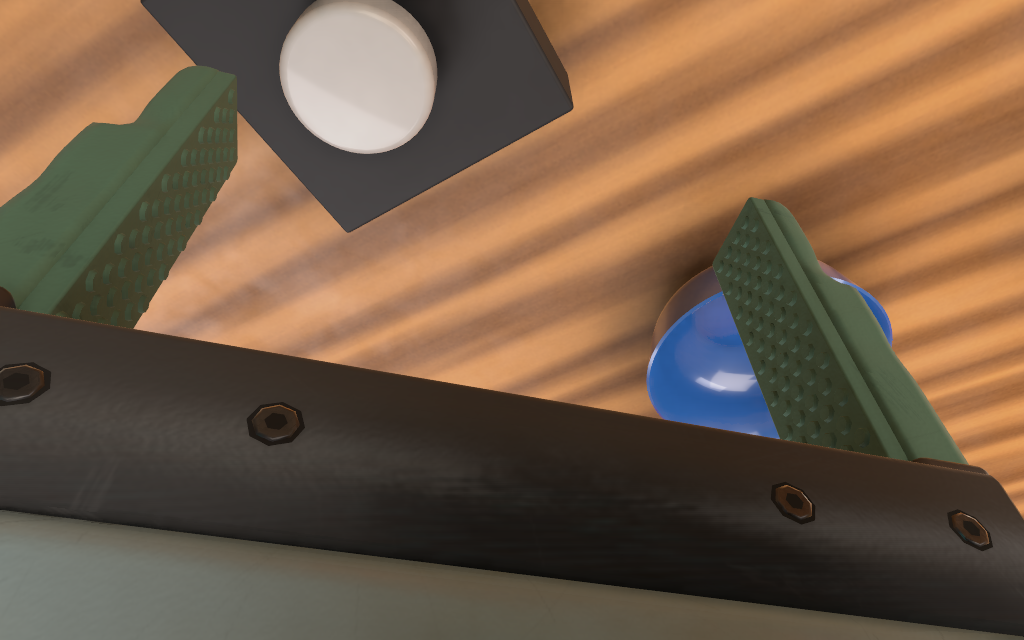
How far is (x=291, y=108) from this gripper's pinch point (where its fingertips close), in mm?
156

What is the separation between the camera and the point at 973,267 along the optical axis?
435 mm

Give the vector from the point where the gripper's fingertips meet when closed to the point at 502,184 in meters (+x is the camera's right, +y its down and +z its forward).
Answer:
(-0.003, -0.047, 0.243)

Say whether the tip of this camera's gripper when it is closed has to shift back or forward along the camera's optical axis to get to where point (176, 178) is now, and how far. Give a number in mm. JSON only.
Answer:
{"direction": "back", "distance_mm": 40}

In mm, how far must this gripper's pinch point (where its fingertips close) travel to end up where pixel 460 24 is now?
156

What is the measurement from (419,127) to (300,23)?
5.7 centimetres

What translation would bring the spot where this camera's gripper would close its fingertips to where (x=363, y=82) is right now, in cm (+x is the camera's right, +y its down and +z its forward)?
(-5.5, -6.1, 11.2)

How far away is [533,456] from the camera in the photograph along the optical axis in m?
0.06

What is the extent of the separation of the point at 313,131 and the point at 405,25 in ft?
0.19

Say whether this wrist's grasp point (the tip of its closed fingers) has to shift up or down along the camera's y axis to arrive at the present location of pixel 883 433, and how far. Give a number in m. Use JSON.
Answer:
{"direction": "down", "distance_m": 0.048}

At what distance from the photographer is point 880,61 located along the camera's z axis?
1.141ft

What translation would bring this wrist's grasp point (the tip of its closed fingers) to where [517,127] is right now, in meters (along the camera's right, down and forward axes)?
(0.005, -0.056, 0.156)

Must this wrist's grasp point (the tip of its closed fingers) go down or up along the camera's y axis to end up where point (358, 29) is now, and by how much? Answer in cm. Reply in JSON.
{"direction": "up", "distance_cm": 7.5}

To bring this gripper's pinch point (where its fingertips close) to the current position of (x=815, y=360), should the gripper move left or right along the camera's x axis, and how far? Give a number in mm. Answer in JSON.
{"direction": "right", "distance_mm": 56}

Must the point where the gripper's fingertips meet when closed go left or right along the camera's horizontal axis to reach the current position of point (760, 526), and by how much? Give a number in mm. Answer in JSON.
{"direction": "right", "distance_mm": 27}

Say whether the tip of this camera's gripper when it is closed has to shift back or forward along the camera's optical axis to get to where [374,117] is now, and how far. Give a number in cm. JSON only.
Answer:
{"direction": "forward", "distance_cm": 12.1}

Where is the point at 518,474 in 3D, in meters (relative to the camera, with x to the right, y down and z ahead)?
(0.001, 0.014, 0.062)

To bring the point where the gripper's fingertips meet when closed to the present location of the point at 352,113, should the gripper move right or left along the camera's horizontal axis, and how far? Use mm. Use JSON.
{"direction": "left", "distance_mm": 61}

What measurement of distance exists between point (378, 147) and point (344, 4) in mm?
55

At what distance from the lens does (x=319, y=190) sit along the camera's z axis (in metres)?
0.33
